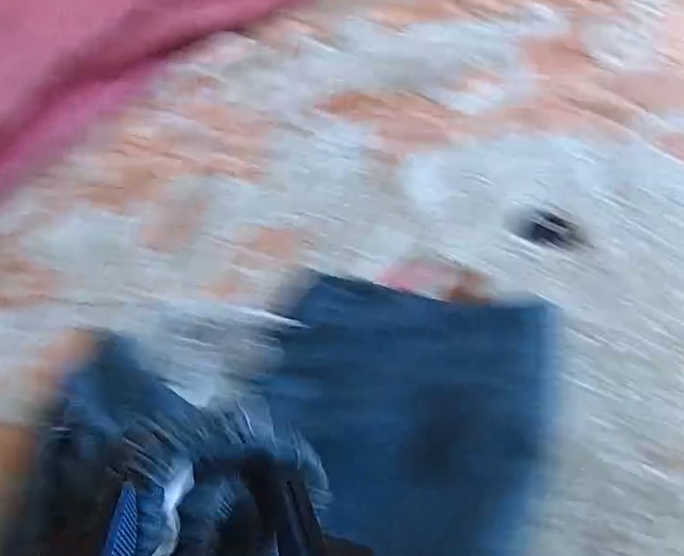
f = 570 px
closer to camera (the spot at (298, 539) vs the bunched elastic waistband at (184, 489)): the spot at (298, 539)
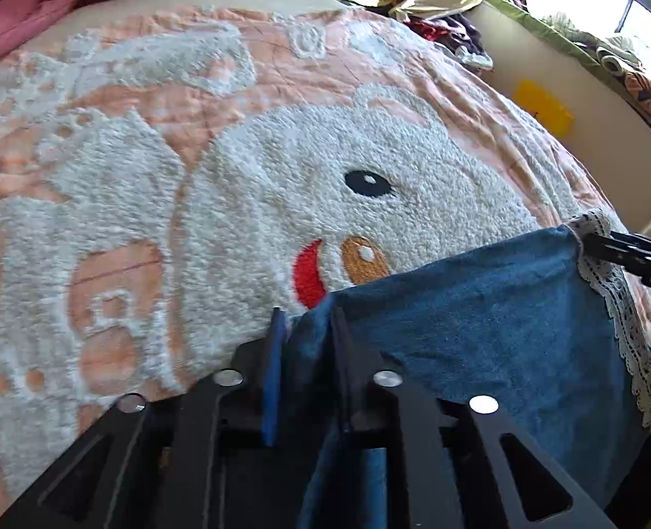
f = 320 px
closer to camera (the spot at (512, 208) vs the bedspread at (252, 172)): the bedspread at (252, 172)
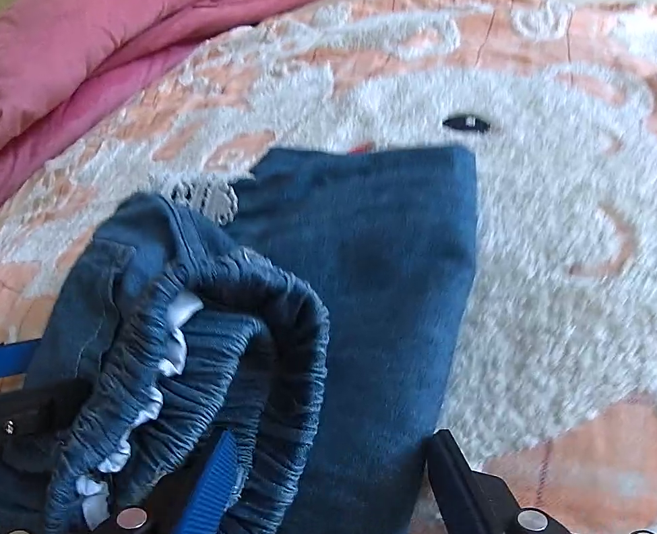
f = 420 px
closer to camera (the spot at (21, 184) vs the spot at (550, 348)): the spot at (550, 348)
